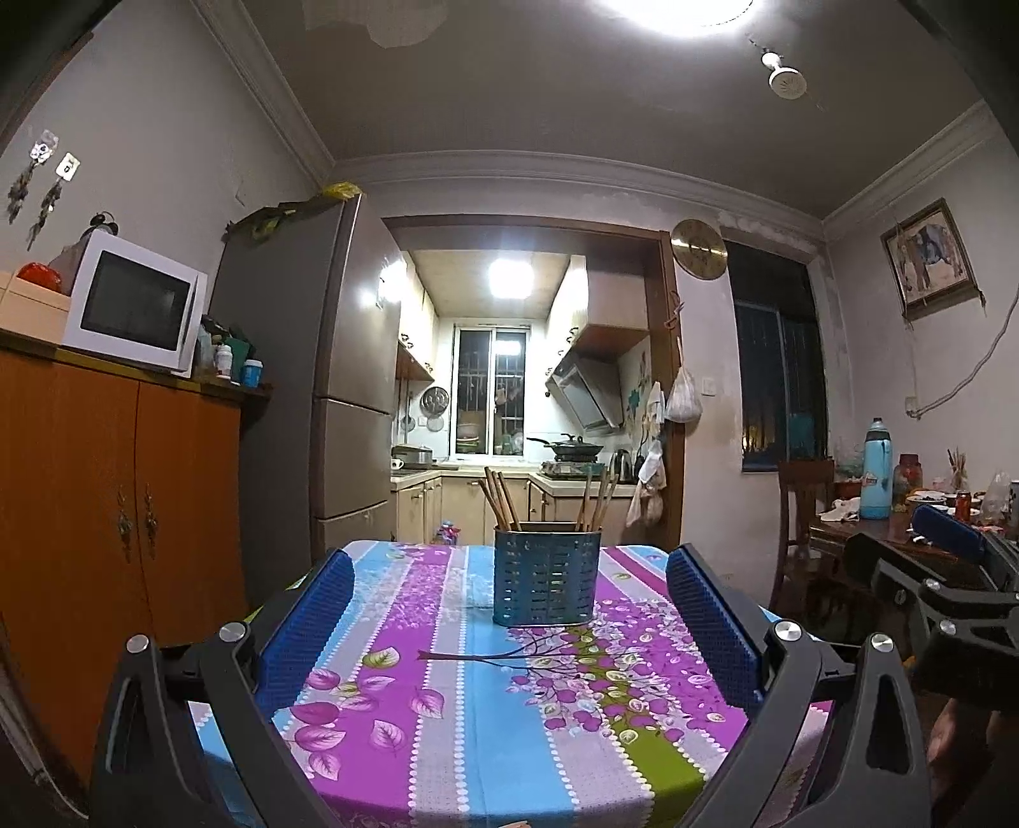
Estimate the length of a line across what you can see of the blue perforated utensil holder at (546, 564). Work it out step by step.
Actual size ≈ 14.2 cm
Opposite edges: (494, 574), (597, 574)
Size in pixels = 597 - 494 = 103 px
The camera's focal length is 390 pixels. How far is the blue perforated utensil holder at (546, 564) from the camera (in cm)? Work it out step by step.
Depth = focal length · actual size / size in pixels = 390 · 14.2 / 103 = 53.8 cm
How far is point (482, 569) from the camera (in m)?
0.767
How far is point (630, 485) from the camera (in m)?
2.102
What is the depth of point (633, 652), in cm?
41.5
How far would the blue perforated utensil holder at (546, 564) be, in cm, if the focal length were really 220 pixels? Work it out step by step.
Depth = focal length · actual size / size in pixels = 220 · 14.2 / 103 = 30.3 cm
